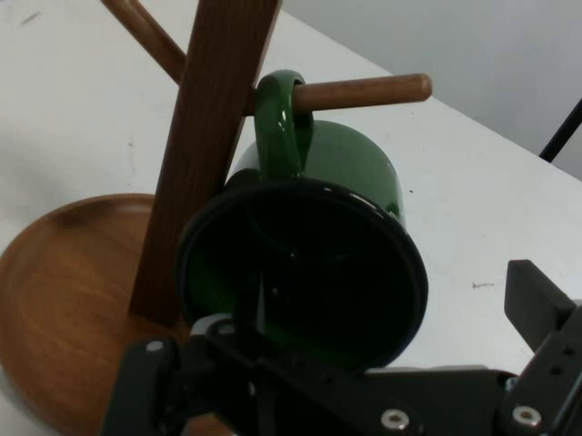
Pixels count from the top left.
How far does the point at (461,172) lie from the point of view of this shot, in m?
0.526
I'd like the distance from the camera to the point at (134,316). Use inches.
10.2
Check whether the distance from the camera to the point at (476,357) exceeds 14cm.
yes
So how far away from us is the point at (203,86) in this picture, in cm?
18.3
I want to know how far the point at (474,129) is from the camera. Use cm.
61.1
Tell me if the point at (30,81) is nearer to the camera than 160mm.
no
